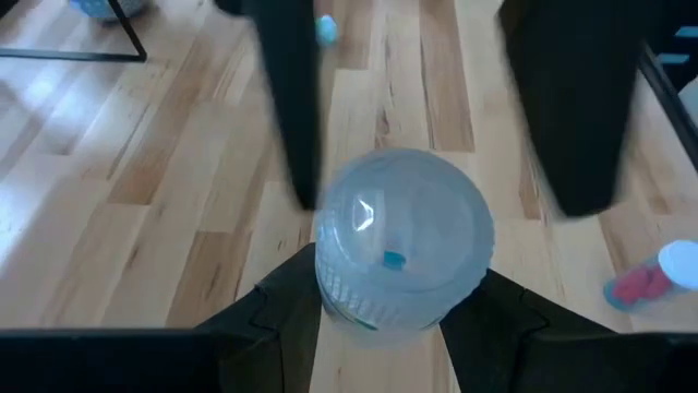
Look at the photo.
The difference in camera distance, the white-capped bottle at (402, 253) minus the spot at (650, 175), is -8.7 inches.
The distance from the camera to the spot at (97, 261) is 10.1 inches.
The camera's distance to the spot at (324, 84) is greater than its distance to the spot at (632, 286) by 5.3 inches.
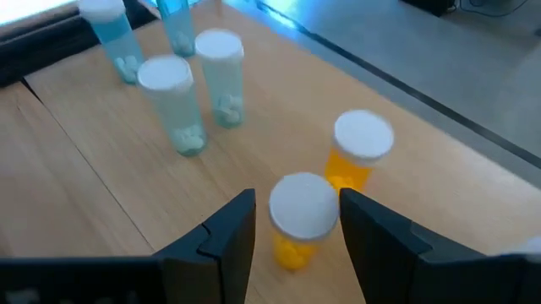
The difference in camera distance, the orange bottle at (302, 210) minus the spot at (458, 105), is -59.7 inches.
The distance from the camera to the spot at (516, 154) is 56.0 inches.
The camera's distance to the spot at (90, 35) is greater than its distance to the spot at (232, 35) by 12.3 inches.
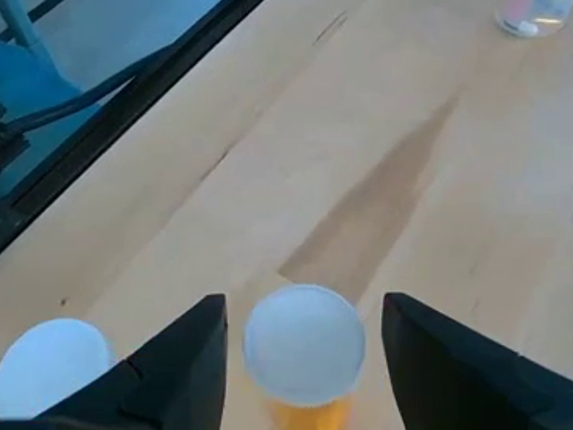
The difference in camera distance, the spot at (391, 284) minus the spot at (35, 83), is -13.6 inches.
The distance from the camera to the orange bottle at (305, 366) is 3.7 inches.
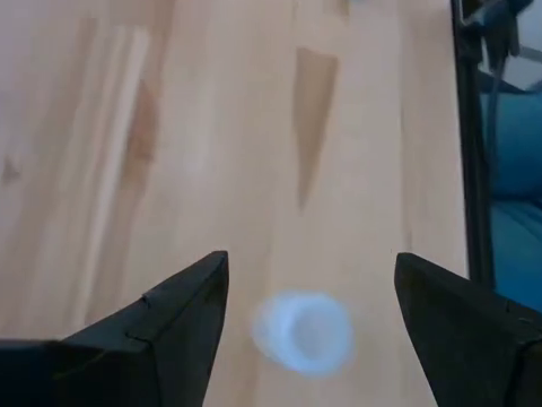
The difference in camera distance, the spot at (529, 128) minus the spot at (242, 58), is 10.1 inches.
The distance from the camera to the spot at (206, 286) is 3.2 inches.
